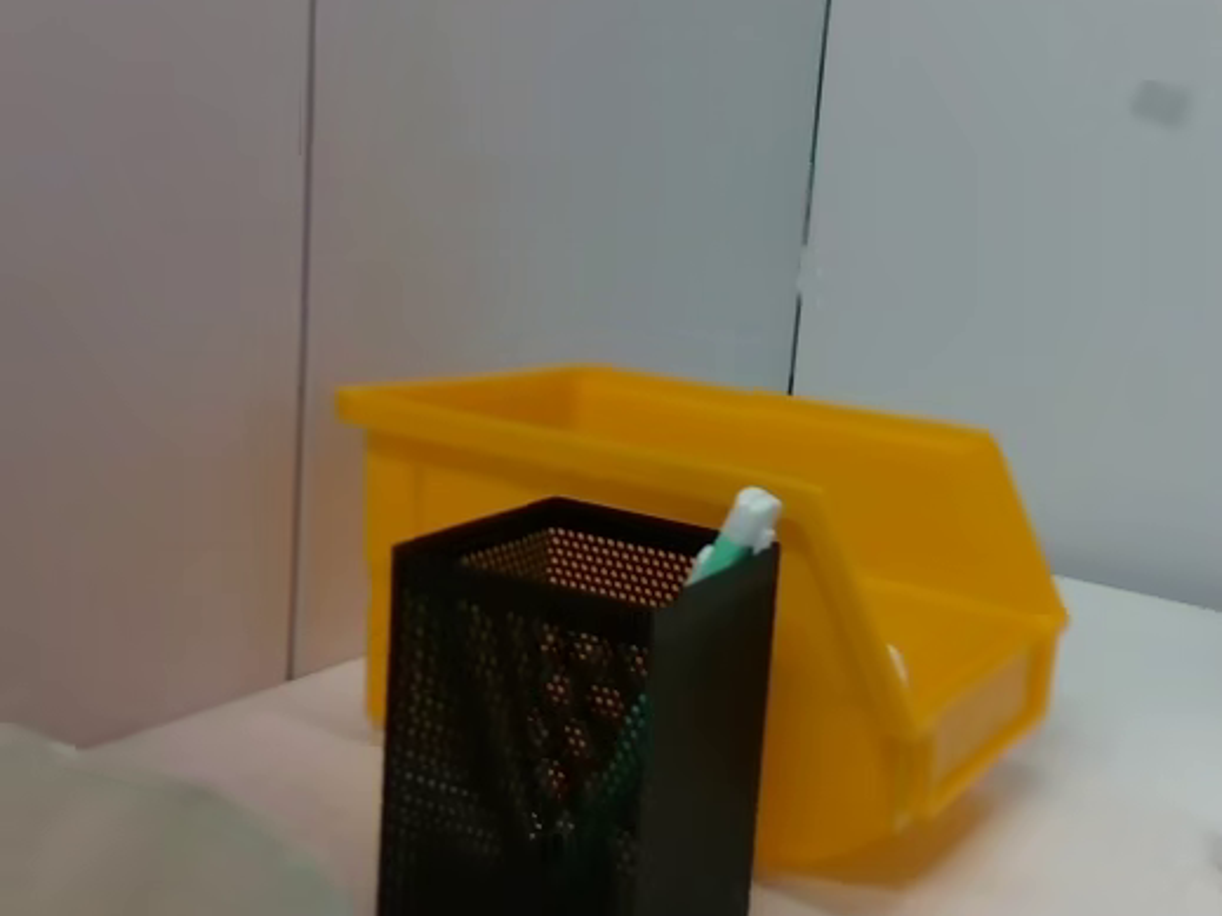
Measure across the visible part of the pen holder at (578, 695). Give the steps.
Real span ~ 9.5 cm
Edge pixels: (388, 737), (759, 754)
Span in pixels = sqrt((759 - 388)**2 + (754 - 737)**2) = 371 px
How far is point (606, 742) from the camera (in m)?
0.322
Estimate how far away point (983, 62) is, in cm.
81.8
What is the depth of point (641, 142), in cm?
69.7
